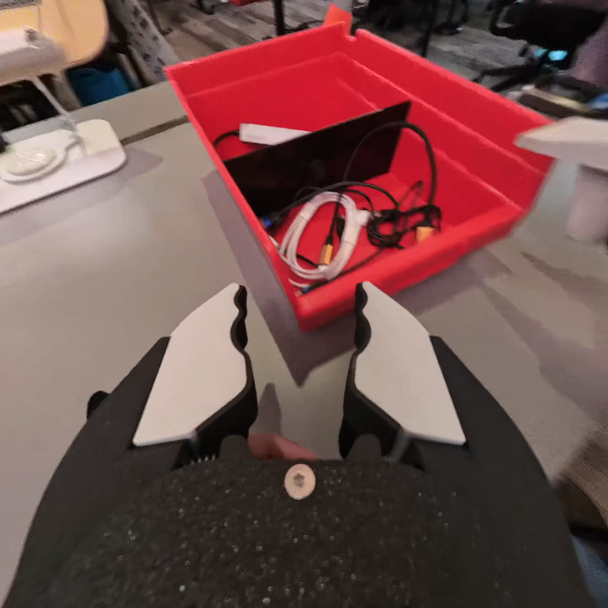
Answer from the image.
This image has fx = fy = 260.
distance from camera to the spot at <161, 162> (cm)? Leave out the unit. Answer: 35.5
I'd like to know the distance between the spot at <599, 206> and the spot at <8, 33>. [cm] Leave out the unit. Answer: 47.0
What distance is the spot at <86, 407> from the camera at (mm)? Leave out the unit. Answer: 193
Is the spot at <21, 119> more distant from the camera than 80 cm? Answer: Yes.
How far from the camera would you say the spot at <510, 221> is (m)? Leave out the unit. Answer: 0.199
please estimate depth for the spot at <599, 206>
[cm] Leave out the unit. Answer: 14.4
